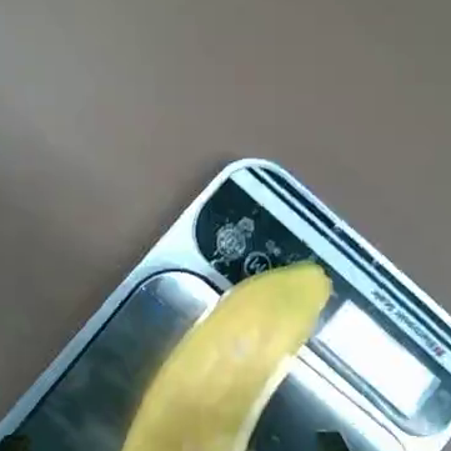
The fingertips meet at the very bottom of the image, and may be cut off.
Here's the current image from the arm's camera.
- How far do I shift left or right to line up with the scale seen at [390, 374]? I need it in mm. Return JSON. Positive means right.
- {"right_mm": 86}
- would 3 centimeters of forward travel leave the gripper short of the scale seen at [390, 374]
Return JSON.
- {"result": true}
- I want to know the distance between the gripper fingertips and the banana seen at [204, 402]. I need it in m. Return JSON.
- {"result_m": 0.014}
